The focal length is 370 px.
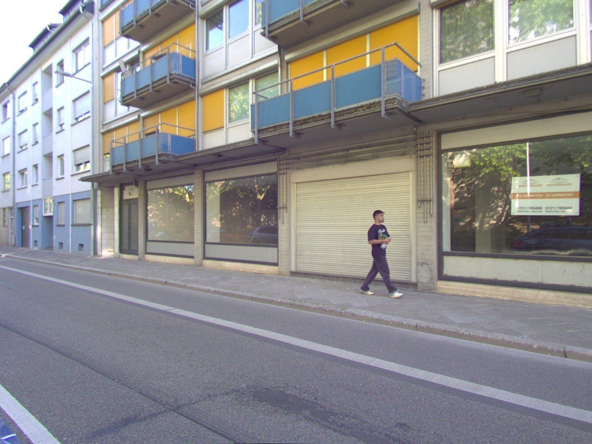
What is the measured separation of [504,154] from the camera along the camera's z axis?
27.8 ft

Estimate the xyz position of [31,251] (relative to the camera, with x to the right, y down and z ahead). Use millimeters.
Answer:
(-17966, 1967, 23923)

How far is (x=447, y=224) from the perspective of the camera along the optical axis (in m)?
8.25

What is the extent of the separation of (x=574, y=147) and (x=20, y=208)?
32.5 m

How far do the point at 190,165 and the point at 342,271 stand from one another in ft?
22.7

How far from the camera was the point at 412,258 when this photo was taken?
839cm

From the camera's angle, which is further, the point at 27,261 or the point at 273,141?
the point at 27,261

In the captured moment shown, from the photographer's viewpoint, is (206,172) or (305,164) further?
(206,172)

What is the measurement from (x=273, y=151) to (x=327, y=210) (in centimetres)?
251

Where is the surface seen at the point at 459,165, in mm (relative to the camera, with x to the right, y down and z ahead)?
(3443, -1158, 8073)

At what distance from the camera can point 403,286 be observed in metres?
8.47

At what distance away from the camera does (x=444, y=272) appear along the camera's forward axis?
314 inches

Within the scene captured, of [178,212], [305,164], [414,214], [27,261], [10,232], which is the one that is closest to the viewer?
[414,214]

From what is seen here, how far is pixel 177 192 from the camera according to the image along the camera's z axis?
52.0 ft

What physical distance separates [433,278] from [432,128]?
10.2 ft

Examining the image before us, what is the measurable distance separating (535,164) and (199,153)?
10705 millimetres

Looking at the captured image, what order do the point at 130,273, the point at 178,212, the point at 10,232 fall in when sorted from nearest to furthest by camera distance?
the point at 130,273
the point at 178,212
the point at 10,232

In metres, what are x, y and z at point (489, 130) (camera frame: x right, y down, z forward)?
(3.76, -1.73, 7.46)

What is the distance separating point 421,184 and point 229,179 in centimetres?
629

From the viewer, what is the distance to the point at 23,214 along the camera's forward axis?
2713 centimetres

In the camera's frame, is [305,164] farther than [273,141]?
Yes

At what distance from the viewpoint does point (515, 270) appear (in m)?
7.24

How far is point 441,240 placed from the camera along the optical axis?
26.4ft
